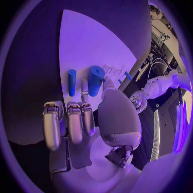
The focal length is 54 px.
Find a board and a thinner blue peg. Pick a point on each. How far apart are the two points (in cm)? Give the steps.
Board: pixel (92, 44), depth ≈ 8.1 cm
Thinner blue peg: pixel (72, 82), depth ≈ 8.8 cm
Gap in the image plane ≈ 6.6 cm
Depth gap = 8.8 − 8.1 = 0.7 cm
Total distance = √(gap in the image plane² + depth gap²) = √(6.6² + 0.7²) = 6.6 cm
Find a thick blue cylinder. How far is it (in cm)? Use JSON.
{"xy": [95, 80], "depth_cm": 11.5}
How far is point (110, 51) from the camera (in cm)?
11.3
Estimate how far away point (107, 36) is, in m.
0.082
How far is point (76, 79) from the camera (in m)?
0.114
